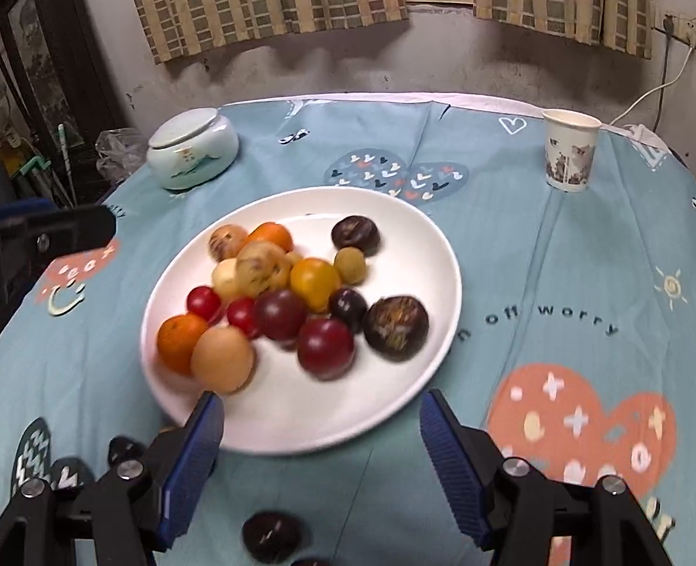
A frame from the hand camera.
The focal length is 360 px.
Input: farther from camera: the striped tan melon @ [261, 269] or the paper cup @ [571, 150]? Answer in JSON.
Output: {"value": "paper cup"}
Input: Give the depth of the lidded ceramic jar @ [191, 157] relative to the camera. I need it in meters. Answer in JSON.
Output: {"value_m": 0.423}
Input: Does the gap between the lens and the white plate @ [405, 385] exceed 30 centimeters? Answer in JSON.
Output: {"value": false}
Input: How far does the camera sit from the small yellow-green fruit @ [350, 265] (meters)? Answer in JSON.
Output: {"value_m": 0.277}
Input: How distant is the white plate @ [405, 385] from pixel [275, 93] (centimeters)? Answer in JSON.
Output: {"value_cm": 117.3}
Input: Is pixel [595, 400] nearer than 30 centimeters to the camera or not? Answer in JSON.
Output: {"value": true}
